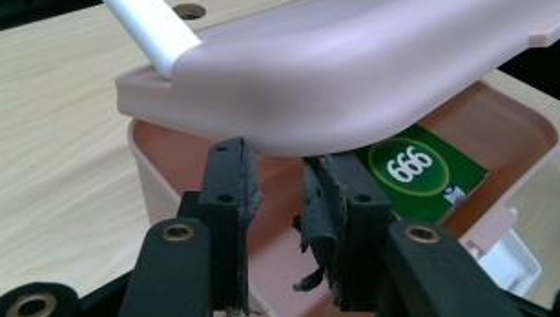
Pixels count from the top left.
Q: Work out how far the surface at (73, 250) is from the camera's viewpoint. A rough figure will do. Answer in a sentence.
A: The z-distance from the camera to the surface at (73, 250) is 0.29 m.
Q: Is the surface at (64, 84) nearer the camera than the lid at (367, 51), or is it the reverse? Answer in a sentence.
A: In this photo, of the surface at (64, 84) and the lid at (367, 51), the one closer to the camera is the lid at (367, 51).
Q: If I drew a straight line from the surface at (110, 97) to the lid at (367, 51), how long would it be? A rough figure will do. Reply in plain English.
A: Straight-line distance, the surface at (110, 97) to the lid at (367, 51): 0.37 m.
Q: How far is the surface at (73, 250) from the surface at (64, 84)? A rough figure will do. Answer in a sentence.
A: The surface at (73, 250) and the surface at (64, 84) sit about 0.21 m from each other.
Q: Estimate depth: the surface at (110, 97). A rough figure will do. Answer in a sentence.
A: The camera's distance to the surface at (110, 97) comes out to 0.41 m.
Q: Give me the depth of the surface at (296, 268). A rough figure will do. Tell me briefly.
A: The depth at the surface at (296, 268) is 0.30 m.
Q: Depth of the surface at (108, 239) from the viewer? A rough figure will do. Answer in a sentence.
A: The camera is separated from the surface at (108, 239) by 0.30 m.
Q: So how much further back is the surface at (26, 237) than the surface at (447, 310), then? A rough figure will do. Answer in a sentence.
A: The camera's distance to the surface at (26, 237) is greater than its distance to the surface at (447, 310) by 0.23 m.
